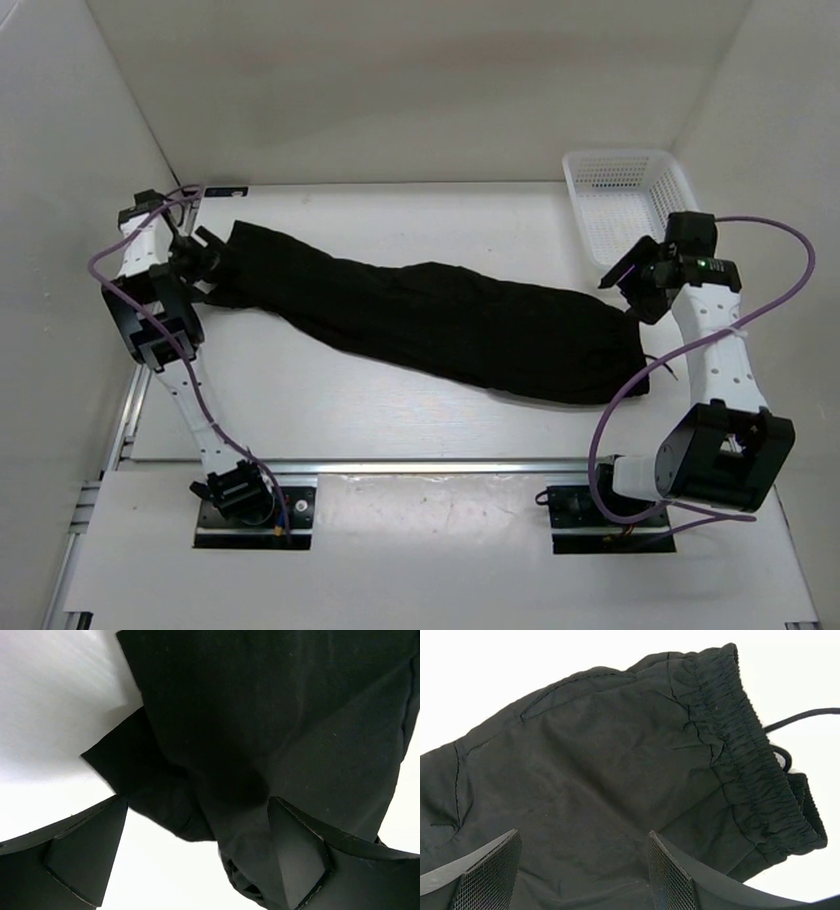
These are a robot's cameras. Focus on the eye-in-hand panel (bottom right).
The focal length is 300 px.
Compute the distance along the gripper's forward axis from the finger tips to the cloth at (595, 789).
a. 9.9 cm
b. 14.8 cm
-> a.
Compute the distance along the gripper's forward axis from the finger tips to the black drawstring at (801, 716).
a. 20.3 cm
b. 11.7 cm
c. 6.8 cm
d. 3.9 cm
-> b.
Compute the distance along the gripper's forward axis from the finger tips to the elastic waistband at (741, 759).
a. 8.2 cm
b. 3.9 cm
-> a.
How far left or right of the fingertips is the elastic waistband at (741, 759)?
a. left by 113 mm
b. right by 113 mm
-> b.
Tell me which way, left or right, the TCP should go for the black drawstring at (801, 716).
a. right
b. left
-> a.
